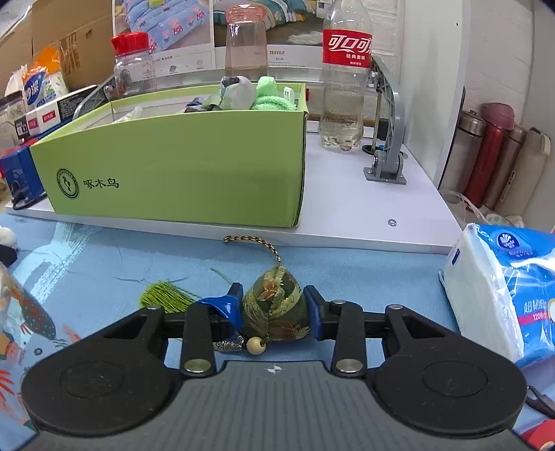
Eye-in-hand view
Measured in 3D, the distance from the spot at pixel (495, 180) to the spot at pixel (298, 52) is 447 millimeters.
Of the spot at pixel (346, 352) and the spot at pixel (432, 254), the more distant from the viewpoint is the spot at pixel (432, 254).
The image puts the spot at pixel (408, 228) at a depth of 196 millimeters.
In camera coordinates, the spot at pixel (263, 131) has a depth of 144 millimeters.
